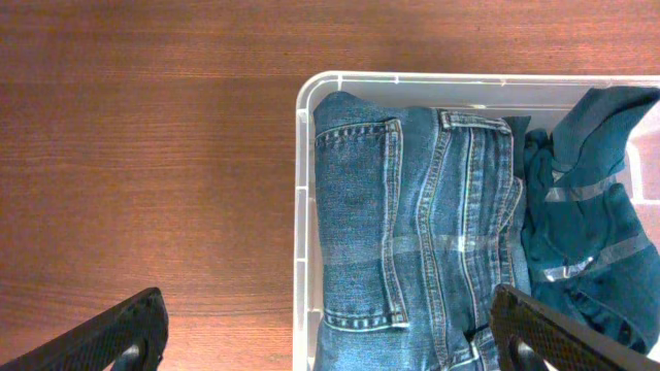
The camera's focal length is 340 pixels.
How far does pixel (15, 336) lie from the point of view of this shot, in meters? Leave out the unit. 0.356
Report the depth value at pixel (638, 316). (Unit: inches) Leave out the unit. 9.9
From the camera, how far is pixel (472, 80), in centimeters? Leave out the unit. 25.5
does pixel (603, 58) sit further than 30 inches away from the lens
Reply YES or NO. NO
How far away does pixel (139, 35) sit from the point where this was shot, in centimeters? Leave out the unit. 40.1
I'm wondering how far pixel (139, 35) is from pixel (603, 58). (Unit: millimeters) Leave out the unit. 568
